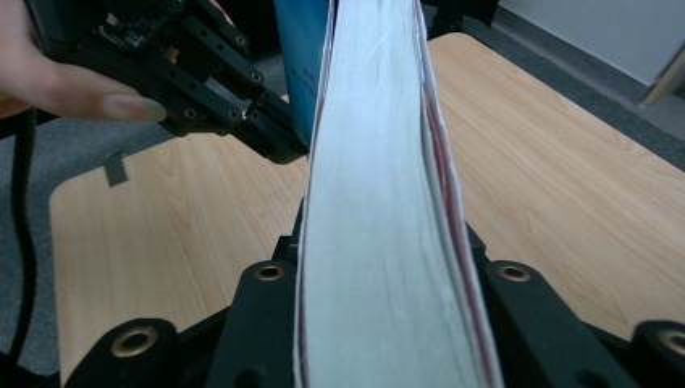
camera depth of the point at (104, 105): 15.2 cm.
farther target (the point at (123, 165), the point at (671, 214)): The point at (123, 165).
the point at (104, 105) → the point at (123, 165) length: 30.1 cm.
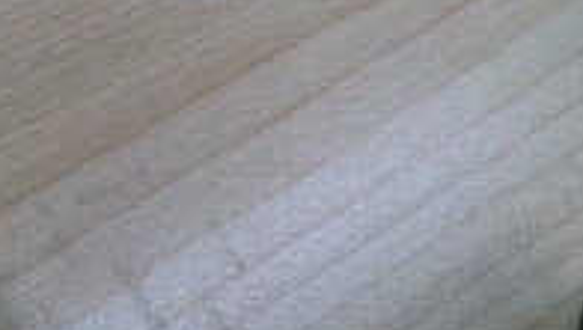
camera depth of the point at (394, 325): 10.3 cm.
farther target (the point at (123, 319), the point at (331, 31)): The point at (331, 31).
the point at (507, 123) → the point at (147, 233) length: 6.7 cm.
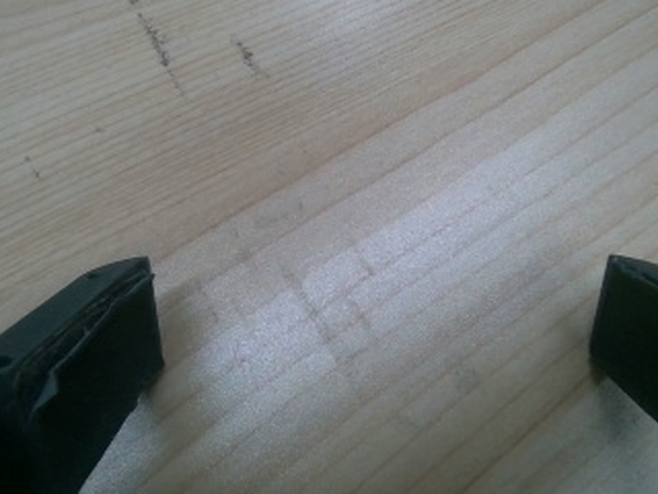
camera depth of the point at (640, 54): 12.8 cm.
farther target (the point at (52, 83), the point at (120, 365)): The point at (52, 83).
the point at (628, 83) → the point at (572, 373) length: 8.4 cm.
